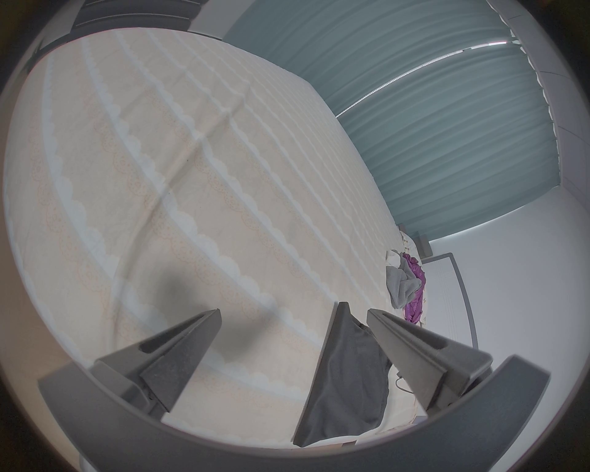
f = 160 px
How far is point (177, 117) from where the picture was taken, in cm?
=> About 13.9 centimeters
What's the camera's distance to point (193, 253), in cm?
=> About 12.5 centimeters
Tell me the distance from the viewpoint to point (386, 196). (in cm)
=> About 151.0 centimeters
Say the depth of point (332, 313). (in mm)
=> About 240 millimeters
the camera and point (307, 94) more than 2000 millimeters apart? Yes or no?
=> No
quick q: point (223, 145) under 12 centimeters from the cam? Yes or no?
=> No
